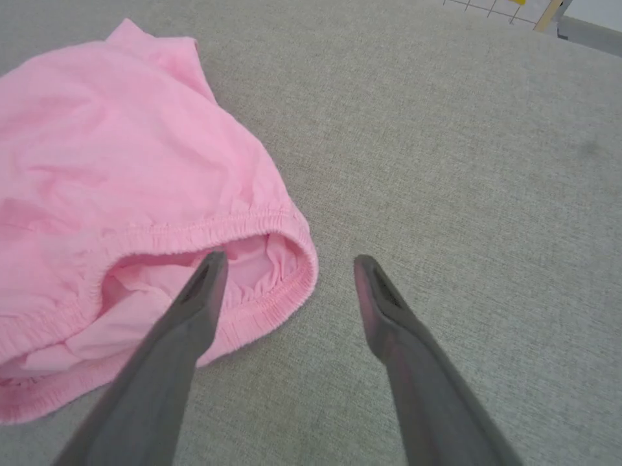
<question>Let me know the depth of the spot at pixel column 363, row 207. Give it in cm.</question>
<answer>Approximately 19.6cm</answer>
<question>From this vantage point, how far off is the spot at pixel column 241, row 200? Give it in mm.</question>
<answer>Approximately 161mm</answer>
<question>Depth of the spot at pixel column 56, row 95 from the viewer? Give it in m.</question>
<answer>Approximately 0.174m</answer>
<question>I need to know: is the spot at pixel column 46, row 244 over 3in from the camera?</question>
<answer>Yes</answer>
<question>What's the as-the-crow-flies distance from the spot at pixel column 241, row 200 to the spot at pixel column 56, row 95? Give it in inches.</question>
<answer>Approximately 5.3in</answer>
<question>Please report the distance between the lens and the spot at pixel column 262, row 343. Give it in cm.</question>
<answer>Approximately 16.5cm</answer>
